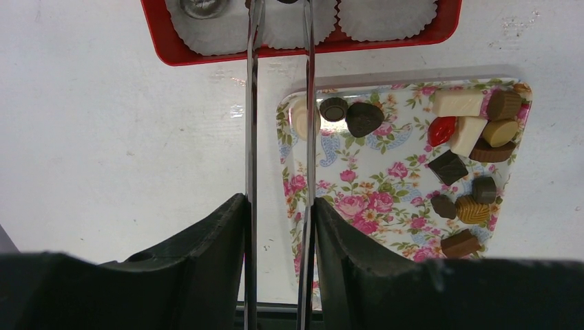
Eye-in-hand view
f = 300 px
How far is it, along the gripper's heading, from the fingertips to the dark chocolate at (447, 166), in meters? 0.096 m forward.
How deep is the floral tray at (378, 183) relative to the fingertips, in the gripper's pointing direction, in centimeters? Looks like 10.2 cm.
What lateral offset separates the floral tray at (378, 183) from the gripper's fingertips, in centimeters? Roughly 9.5 cm to the right.
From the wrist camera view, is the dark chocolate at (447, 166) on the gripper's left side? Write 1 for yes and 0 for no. 0
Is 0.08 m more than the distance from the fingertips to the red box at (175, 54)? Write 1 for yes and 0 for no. 0
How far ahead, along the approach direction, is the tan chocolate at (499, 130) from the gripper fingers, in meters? 0.104 m along the approach axis.
